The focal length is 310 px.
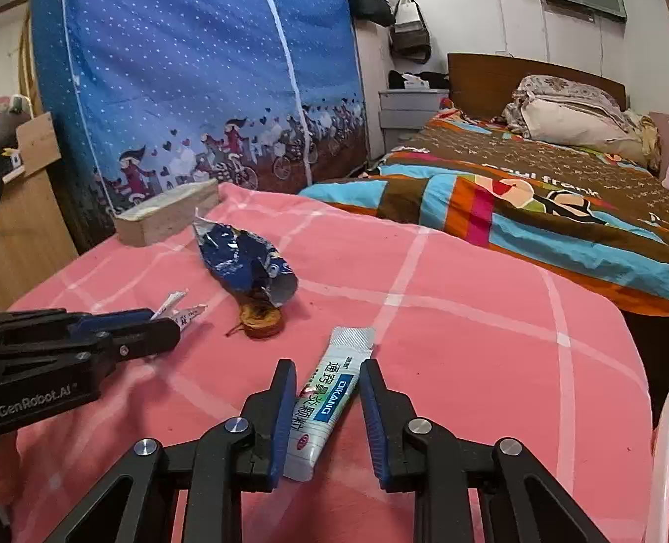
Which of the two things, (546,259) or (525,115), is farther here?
(525,115)

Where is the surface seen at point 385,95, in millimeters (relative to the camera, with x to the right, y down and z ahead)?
(356, -1209, 1818)

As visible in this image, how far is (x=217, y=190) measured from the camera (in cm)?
36.7

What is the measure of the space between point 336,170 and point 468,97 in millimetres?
1278

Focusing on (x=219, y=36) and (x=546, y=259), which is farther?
(x=219, y=36)

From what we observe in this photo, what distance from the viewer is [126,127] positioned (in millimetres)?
579

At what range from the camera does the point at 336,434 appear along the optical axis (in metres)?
0.105

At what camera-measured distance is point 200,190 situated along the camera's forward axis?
34.3 cm

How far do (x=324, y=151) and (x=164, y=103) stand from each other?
30.48 inches

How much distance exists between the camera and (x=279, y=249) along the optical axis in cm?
23.9

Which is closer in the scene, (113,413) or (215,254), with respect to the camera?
(113,413)

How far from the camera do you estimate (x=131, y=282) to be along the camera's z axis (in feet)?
0.734

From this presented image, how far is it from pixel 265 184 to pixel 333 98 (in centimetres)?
61.1

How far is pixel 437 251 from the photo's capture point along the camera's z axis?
0.215 metres

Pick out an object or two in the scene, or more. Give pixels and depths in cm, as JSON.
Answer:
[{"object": "blue fabric wardrobe", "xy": [202, 83], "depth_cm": 71.2}, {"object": "paper", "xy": [185, 317], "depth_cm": 16.2}, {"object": "white toothpaste tube", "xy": [326, 398], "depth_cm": 11.2}]

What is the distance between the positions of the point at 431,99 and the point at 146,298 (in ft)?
6.750

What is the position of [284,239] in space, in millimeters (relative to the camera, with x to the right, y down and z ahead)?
(-42, -27, 255)

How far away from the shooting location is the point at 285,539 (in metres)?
0.071
